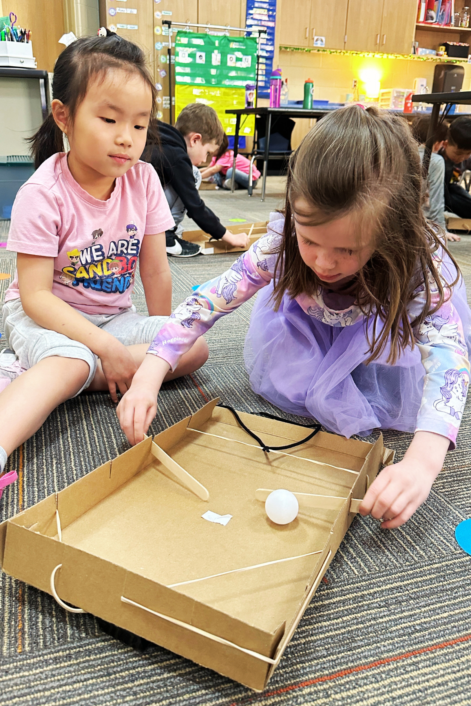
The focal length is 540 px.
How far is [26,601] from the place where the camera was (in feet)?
1.67

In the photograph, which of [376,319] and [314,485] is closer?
[314,485]

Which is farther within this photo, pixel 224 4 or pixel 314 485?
pixel 224 4

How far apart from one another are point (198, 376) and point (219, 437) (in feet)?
1.00

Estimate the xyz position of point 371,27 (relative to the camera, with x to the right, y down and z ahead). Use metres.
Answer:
(1.23, -2.95, 4.92)

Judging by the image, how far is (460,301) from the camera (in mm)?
901

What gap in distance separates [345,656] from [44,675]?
0.26 metres

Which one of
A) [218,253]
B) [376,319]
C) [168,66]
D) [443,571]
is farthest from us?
[168,66]

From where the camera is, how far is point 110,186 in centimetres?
93

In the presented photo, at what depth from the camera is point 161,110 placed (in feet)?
14.5

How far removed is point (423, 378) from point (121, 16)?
419cm

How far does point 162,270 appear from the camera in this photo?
1.07 m

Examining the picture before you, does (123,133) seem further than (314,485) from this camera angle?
Yes

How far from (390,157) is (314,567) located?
434 millimetres

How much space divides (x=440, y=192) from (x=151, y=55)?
9.17 ft

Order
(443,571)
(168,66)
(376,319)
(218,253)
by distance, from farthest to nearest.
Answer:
1. (168,66)
2. (218,253)
3. (376,319)
4. (443,571)

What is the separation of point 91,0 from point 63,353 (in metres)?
4.25

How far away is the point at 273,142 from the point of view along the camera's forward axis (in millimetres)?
3945

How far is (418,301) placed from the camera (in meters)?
0.70

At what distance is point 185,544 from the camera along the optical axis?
21.5 inches

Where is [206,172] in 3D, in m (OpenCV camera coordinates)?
(-0.18, -1.08, 3.24)

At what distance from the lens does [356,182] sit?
56cm

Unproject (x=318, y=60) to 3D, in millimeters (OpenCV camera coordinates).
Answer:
(765, -2710, 5020)
